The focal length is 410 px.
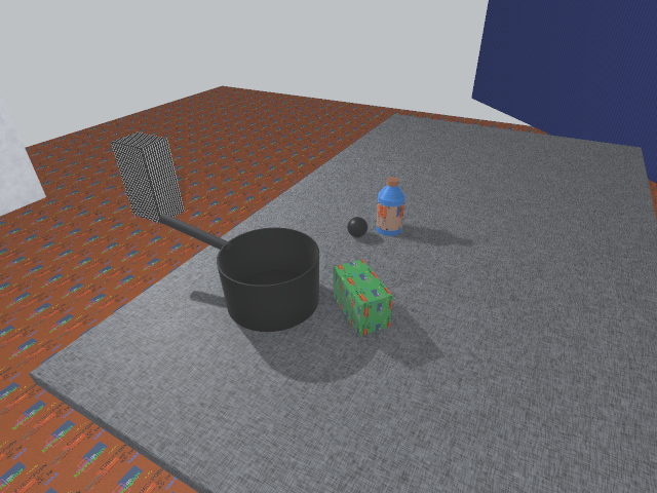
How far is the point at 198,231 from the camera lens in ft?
2.818

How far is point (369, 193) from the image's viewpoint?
4.191ft

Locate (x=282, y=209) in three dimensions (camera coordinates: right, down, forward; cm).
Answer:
(-13.3, -10.9, 120.1)

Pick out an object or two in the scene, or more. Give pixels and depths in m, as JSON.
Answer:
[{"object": "ball", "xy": [357, 227], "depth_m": 1.033}, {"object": "bottle", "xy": [390, 209], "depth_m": 1.030}, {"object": "pot", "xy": [264, 267], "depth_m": 0.938}, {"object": "box", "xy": [362, 297], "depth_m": 0.752}]

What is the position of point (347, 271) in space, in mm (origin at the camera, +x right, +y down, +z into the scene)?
(38, 50, 816)

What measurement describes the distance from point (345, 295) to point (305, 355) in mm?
139

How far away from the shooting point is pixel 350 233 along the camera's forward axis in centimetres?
105.0

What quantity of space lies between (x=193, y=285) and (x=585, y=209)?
3.556ft

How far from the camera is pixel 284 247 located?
91.2 cm

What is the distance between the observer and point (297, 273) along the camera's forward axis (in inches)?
36.89

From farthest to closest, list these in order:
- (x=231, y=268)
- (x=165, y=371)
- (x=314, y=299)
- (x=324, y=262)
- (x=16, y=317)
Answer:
(x=16, y=317)
(x=324, y=262)
(x=231, y=268)
(x=314, y=299)
(x=165, y=371)

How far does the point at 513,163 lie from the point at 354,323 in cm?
100.4

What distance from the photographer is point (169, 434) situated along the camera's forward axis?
61.8cm

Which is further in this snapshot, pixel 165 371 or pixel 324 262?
pixel 324 262

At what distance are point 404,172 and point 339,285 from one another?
716mm

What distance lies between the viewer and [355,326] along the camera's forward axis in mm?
784

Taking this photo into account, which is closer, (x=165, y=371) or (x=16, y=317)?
(x=165, y=371)

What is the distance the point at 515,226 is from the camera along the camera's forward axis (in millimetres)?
1105
